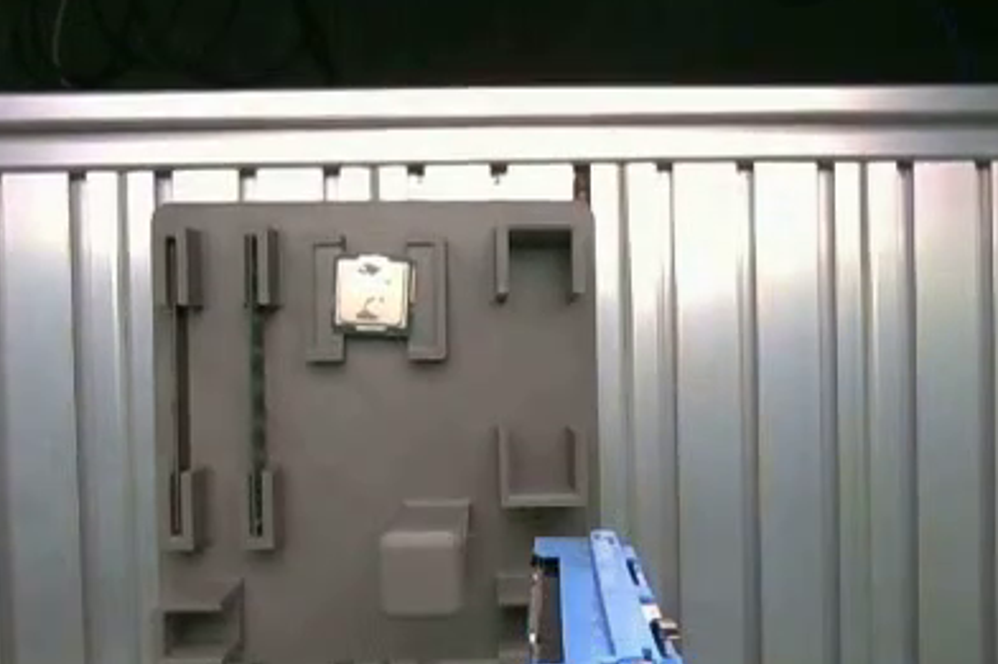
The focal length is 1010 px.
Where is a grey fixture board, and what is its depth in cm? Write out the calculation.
Position in the image: (378, 367)
Endpoints: (373, 204), (379, 657)
Apparent span = √((379 − 373)² + (657 − 204)²) = 453 px
Physical span ≈ 21.3 cm
Distance = focal length × physical span ÷ apparent span = 1010 × 21.3 ÷ 453 = 47.5 cm
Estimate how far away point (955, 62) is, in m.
1.340
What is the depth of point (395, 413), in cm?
47.2
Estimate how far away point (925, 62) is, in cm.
133.8
